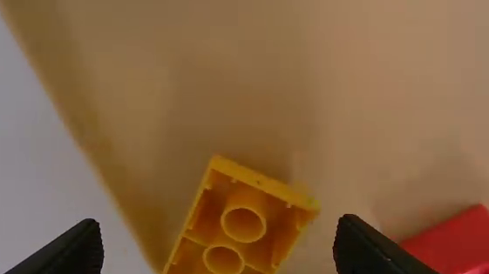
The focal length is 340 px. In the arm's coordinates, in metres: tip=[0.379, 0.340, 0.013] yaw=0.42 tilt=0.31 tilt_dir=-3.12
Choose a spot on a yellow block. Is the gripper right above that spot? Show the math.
Yellow block: at (224, 244)
Spot straight below the gripper: (225, 222)
Gap right in the image ≈ 0.000 m
Gap up in the image ≈ -0.008 m
Image right, in the arm's axes = (cos(yaw), sin(yaw)) = (cos(0.42), sin(0.42)) = (0.913, 0.408)
Image up, in the arm's axes = (-sin(yaw), cos(yaw)) = (-0.408, 0.913)
Move = gap right × image right + gap up × image up = 0.000 × (0.913, 0.408) + (-0.008) × (-0.408, 0.913) = (0.003, -0.007) m
Target = tip + move = (0.379, 0.340) + (0.003, -0.007) = (0.382, 0.333) m
Length of the move = √(0.003² + (-0.007)²) = 0.008 m
Lined up (within 0.02 m)? 0.008 < 0.02, so yes
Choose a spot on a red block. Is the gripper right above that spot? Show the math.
Red block: at (458, 249)
Spot straight below the gripper: (225, 222)
Gap right in the image ≈ 0.068 m
Gap up in the image ≈ -0.008 m
Image right, in the arm's axes = (cos(yaw), sin(yaw)) = (cos(0.42), sin(0.42)) = (0.913, 0.408)
Image up, in the arm's axes = (-sin(yaw), cos(yaw)) = (-0.408, 0.913)
Move = gap right × image right + gap up × image up = 0.068 × (0.913, 0.408) + (-0.008) × (-0.408, 0.913) = (0.065, 0.020) m
Target = tip + move = (0.379, 0.340) + (0.065, 0.020) = (0.444, 0.360) m
Length of the move = √(0.065² + 0.020²) = 0.068 m
Lined up (within 0.02 m)? 0.068 ≥ 0.02, so no
